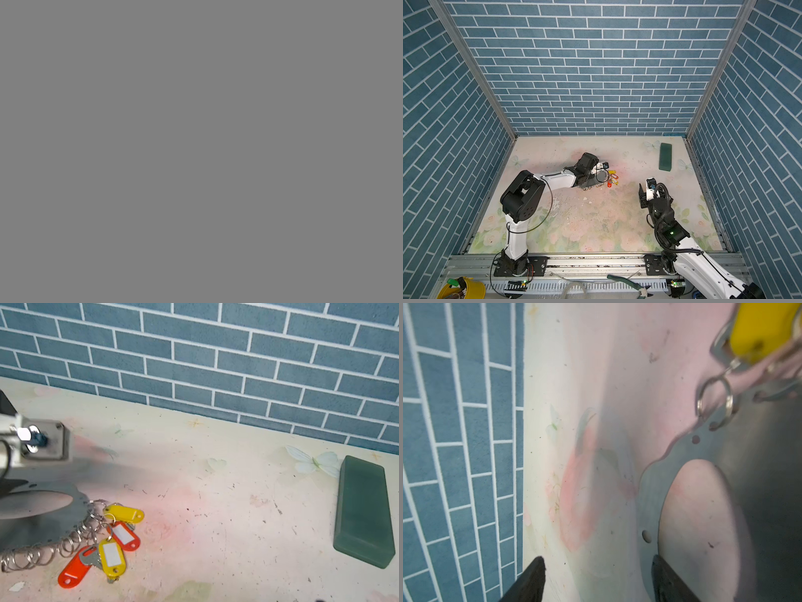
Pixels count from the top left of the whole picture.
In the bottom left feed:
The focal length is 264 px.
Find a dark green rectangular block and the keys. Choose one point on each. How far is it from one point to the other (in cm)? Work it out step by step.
Dark green rectangular block: at (364, 512), depth: about 36.9 cm
Keys: at (112, 540), depth: about 31.2 cm
Difference in the image plane: about 32.6 cm
Depth difference = 36.9 - 31.2 = 5.7 cm
Total distance = sqrt(difference in the image plane^2 + depth difference^2) = sqrt(32.6^2 + 5.7^2) = 33.1 cm
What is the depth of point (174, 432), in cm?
51.1
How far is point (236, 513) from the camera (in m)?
0.372
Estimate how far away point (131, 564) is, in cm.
29.3
